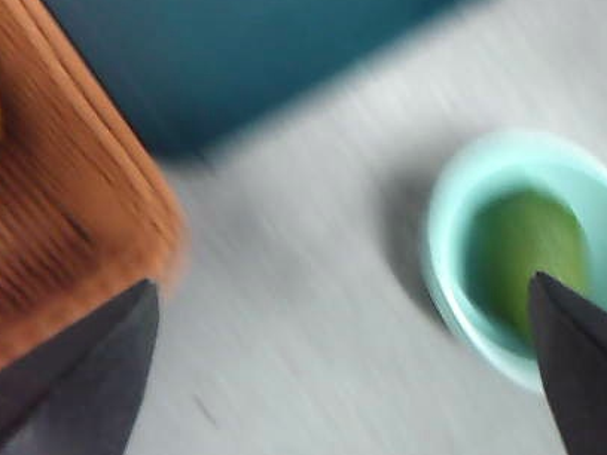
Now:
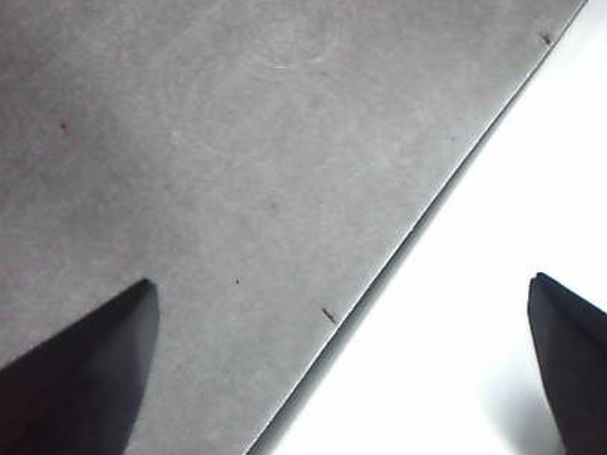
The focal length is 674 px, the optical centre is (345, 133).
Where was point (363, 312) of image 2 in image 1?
out of view
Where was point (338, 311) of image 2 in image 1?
out of view
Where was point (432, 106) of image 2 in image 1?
out of view
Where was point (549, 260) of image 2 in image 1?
out of view
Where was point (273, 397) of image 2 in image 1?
out of view
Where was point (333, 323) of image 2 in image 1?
out of view
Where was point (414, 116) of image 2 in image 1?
hidden
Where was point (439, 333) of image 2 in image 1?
out of view
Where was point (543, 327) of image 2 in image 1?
on the gripper
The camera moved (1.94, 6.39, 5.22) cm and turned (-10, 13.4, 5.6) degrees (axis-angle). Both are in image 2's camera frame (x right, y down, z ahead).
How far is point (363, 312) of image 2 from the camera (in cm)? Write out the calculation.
Match in image 1: out of view, so can't triangulate
Depth by eye ≈ 31.7 cm
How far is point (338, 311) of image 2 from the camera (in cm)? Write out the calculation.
Match in image 1: out of view, so can't triangulate
Depth by eye ≈ 31.0 cm
